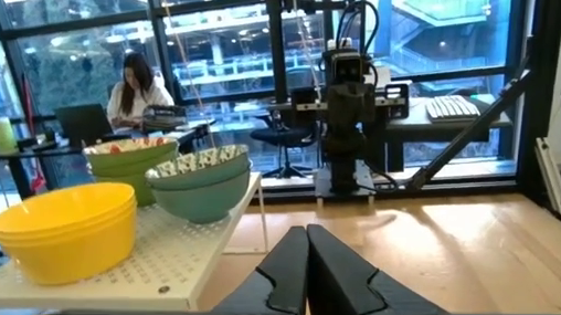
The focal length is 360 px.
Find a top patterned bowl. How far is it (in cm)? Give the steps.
Location: (124, 153)
Edge pixels: (88, 161), (175, 140)
Span in the image = √((175 − 88)² + (161 − 140)²) = 89 px
Real span ≈ 10.8 cm
Depth = focal length × real span / span in the image = 360 × 10.8 / 89 = 43.7 cm
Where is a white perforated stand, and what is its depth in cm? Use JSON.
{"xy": [156, 282], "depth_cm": 29.5}
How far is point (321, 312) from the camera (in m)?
0.082
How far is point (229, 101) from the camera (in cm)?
323.3
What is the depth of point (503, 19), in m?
2.813
